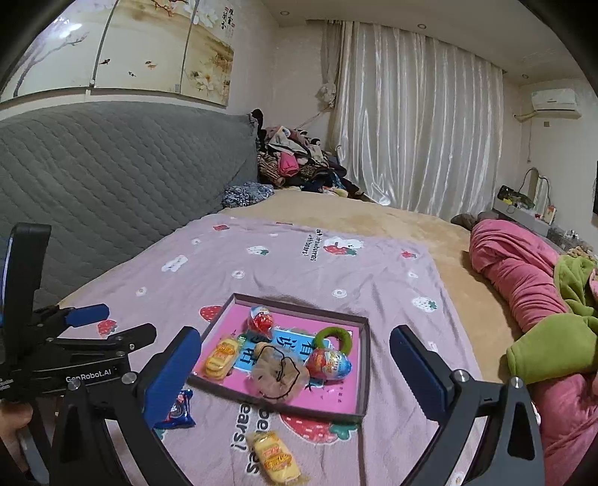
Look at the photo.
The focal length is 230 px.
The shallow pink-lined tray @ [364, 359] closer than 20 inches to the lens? Yes
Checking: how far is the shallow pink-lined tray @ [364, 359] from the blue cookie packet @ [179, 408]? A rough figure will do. 13 inches
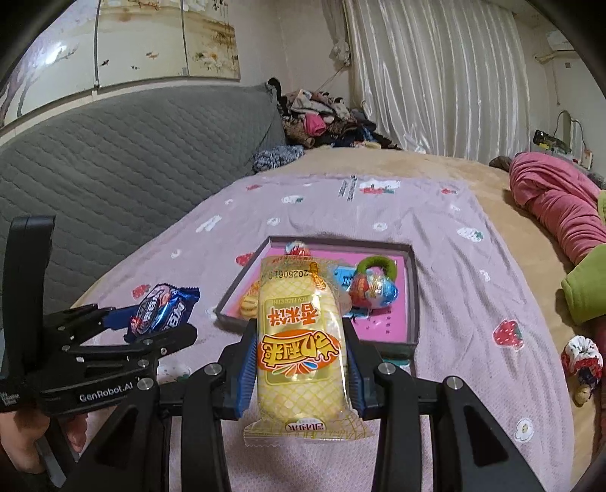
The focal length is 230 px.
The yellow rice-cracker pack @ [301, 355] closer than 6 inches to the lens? Yes
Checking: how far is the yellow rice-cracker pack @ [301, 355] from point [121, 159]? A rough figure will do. 34 inches
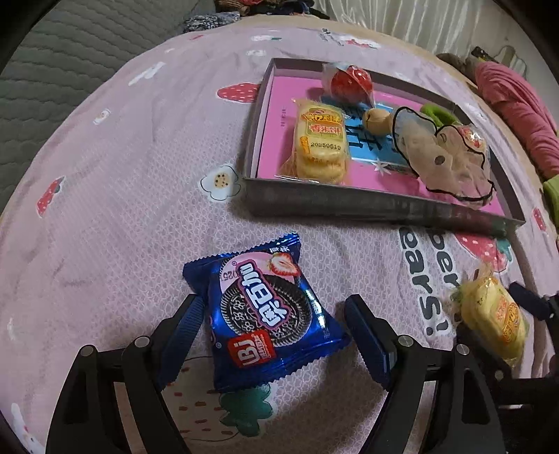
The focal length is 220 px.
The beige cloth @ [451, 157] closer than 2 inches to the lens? No
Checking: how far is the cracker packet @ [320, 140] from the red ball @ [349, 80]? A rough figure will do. 4 inches
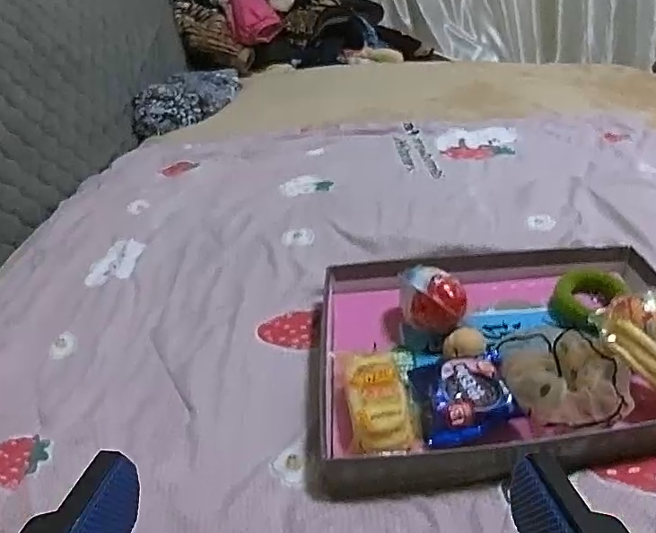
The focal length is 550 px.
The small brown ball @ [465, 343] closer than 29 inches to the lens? Yes
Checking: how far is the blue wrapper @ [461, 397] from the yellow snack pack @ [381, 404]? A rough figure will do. 2 inches
